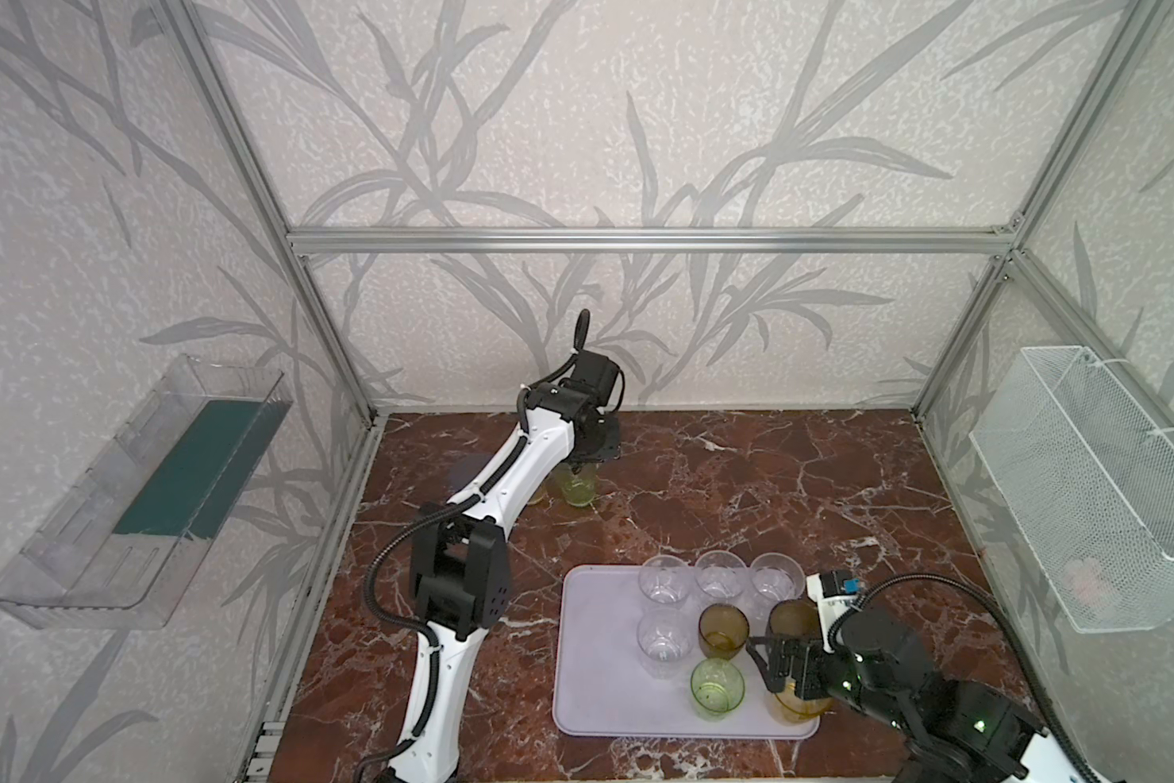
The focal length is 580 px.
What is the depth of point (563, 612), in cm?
93.7
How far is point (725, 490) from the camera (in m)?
1.110
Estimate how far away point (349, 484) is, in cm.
117.1
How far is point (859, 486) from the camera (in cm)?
112.2
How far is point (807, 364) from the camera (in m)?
1.210
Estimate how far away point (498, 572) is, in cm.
59.1
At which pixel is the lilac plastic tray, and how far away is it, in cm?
(626, 654), 90.0 cm
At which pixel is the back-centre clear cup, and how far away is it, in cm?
(720, 575), 94.0 cm
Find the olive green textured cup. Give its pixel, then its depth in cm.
(721, 631), 90.6 cm
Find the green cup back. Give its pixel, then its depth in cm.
(717, 684), 86.5 cm
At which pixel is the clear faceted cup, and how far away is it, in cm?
(779, 576), 94.0 cm
